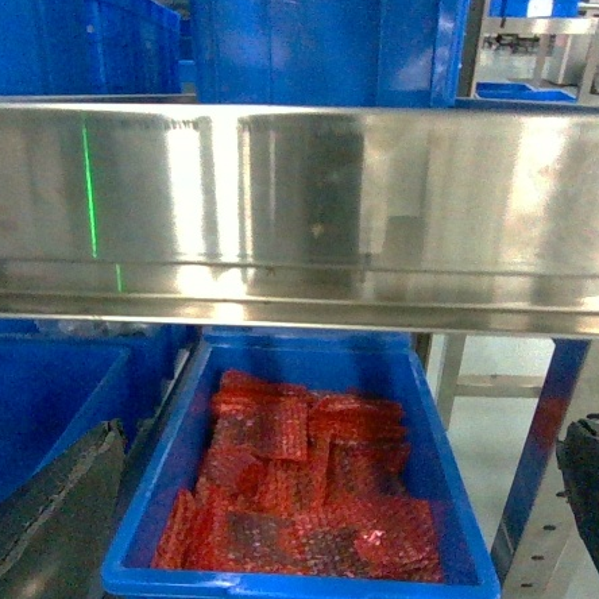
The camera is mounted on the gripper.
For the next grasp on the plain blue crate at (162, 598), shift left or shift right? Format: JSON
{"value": "left"}
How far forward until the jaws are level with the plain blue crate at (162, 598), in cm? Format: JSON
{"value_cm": 20.4}
